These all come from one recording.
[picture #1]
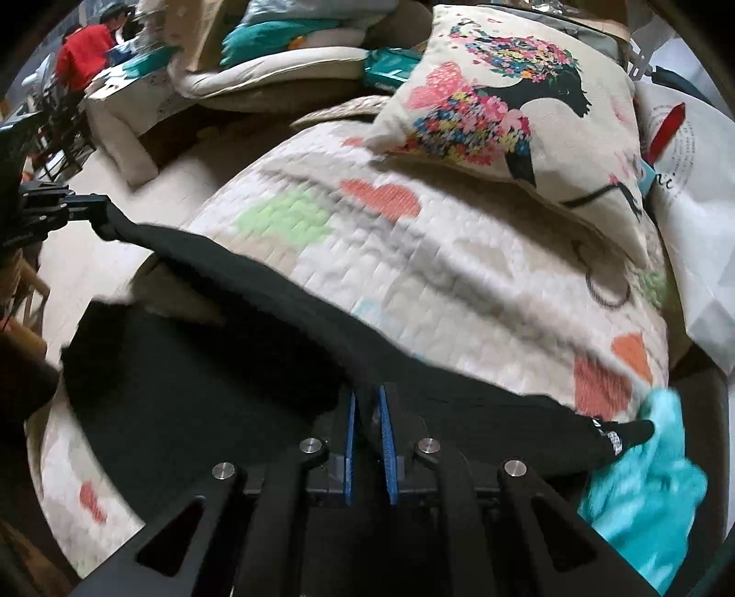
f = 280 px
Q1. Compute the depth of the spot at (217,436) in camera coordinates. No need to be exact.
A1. About 0.14 metres.

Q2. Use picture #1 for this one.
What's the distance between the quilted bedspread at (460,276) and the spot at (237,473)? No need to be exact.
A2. roughly 0.22 metres

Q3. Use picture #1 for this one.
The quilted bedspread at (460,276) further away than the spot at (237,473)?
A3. Yes

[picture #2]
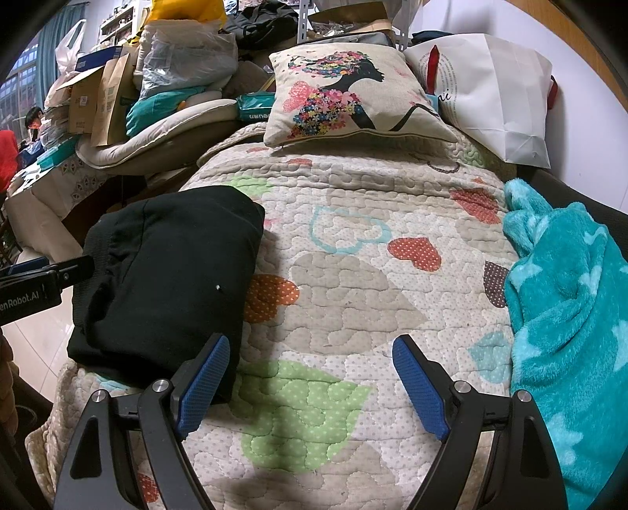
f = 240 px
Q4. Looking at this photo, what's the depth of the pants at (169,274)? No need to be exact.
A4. The pants at (169,274) sits about 0.14 metres away.

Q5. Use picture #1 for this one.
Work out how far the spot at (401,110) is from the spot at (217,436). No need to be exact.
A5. 0.36 metres or so.

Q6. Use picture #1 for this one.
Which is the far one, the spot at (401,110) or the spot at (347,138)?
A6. The spot at (347,138), by depth.

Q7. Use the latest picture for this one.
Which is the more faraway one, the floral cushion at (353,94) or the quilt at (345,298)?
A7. The floral cushion is the more distant one.

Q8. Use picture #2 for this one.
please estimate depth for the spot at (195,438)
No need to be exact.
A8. About 0.12 metres from the camera.

